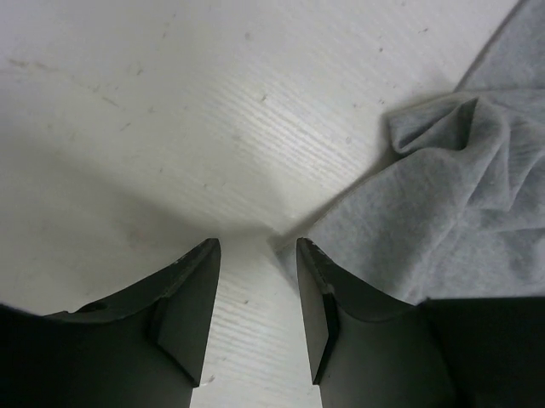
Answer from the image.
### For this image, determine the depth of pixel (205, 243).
That's 13.7 centimeters.

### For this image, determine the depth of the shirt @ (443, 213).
That's 16.4 centimeters.

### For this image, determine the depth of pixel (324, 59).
That's 15.1 centimeters.

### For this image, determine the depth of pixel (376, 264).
That's 18.9 centimeters.

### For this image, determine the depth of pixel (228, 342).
That's 16.9 centimeters.

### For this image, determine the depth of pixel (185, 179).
That's 14.3 centimeters.

